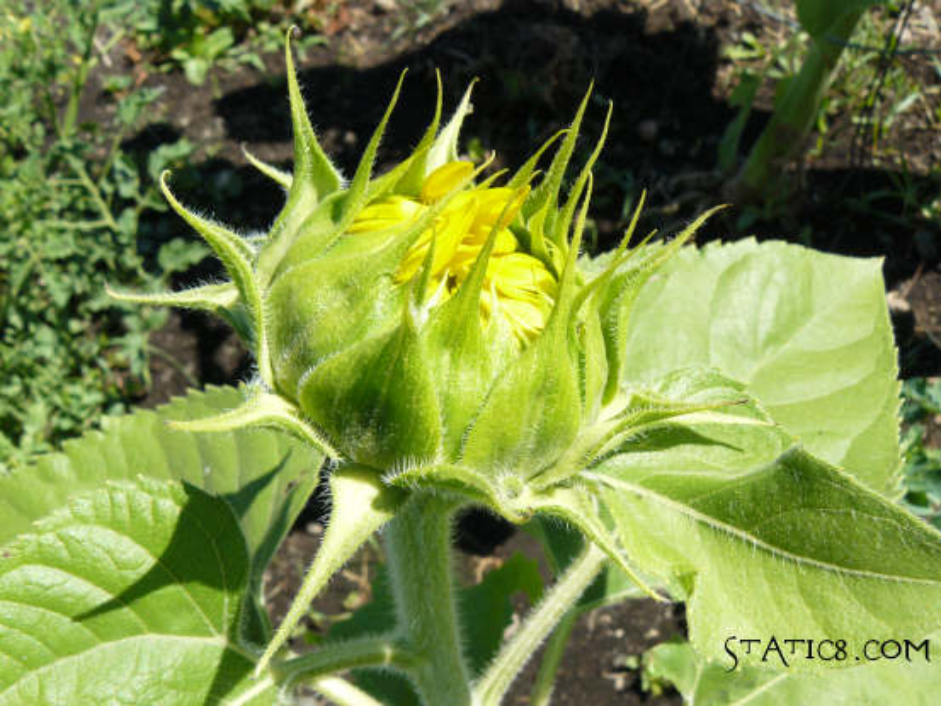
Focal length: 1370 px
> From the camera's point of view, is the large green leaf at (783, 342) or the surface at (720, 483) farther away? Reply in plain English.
The large green leaf at (783, 342), by depth.
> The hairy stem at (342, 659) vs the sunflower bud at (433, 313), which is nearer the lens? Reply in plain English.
The sunflower bud is the nearer one.
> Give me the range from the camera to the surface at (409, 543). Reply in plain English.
I'd estimate 29.1 cm.
